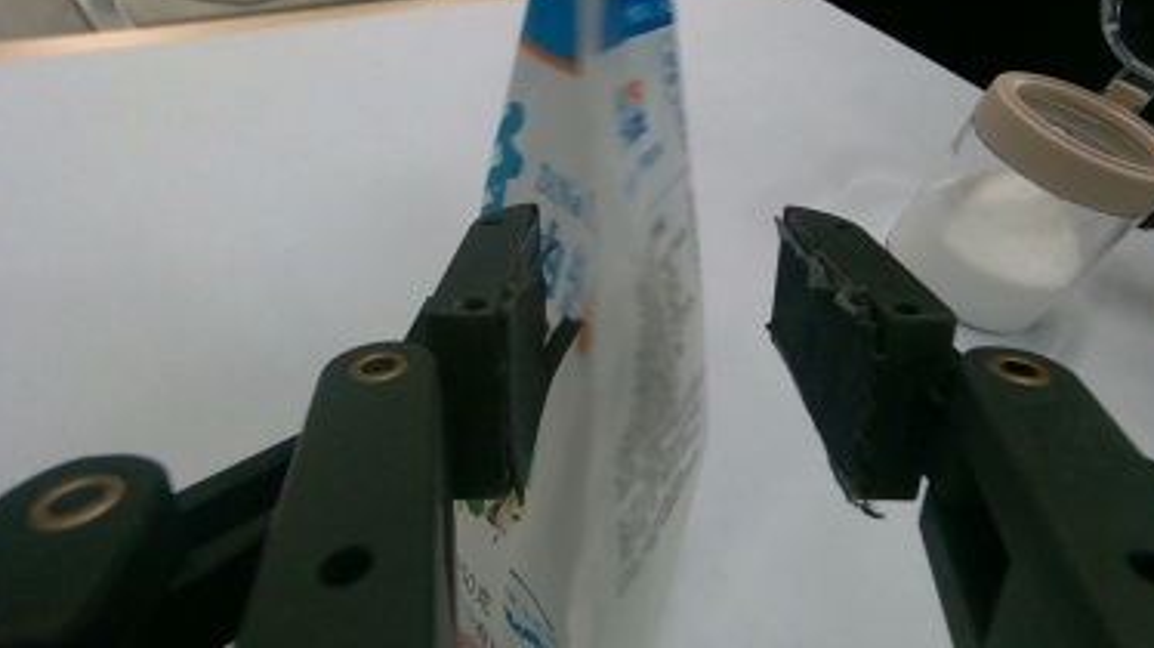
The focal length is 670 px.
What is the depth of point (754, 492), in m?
0.219
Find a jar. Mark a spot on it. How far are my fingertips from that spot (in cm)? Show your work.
Where the fingertips would meet: at (646, 248), depth ≈ 10.8 cm
Jar: at (1056, 171), depth ≈ 25.4 cm
Forward = object depth - fingertip depth = 25.4 - 10.8 = 14.6 cm
Right of the fingertips ≈ 16.3 cm
Down from the fingertips ≈ -3.6 cm
Distance = √(forward² + right² + down²) = √(14.6² + 16.3² + (-3.6)²) = 22.2 cm
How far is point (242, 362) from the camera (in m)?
0.206
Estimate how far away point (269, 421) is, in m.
0.195
